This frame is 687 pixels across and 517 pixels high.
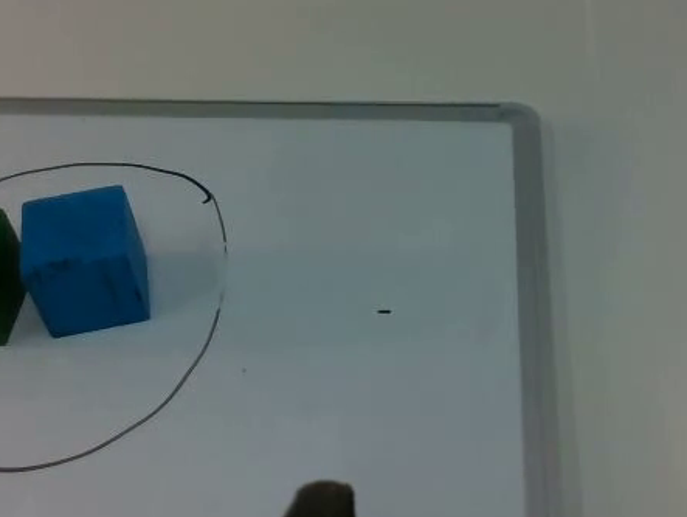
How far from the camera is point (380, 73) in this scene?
0.626m

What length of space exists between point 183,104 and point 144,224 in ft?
0.354

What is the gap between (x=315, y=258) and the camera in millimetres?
511

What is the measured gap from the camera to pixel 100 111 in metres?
0.614

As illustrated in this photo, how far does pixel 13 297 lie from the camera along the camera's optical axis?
1.602 ft

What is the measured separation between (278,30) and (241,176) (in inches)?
6.05

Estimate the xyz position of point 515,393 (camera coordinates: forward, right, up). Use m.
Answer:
(0.441, 0.081, -0.064)

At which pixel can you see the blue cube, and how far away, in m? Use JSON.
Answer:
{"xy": [87, 260], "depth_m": 0.449}

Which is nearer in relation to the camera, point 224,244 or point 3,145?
point 224,244

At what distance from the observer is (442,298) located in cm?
48.5

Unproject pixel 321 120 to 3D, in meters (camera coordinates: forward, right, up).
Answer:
(0.592, -0.013, 0.086)

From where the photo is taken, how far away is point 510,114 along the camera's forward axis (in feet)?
1.914

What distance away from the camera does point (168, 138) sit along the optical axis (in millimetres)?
590

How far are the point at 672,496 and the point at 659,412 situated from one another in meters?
0.043

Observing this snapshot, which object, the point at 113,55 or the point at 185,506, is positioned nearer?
the point at 185,506

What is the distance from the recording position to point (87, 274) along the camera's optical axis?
17.88 inches

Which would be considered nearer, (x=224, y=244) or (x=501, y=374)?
(x=501, y=374)

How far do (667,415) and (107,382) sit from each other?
0.267m
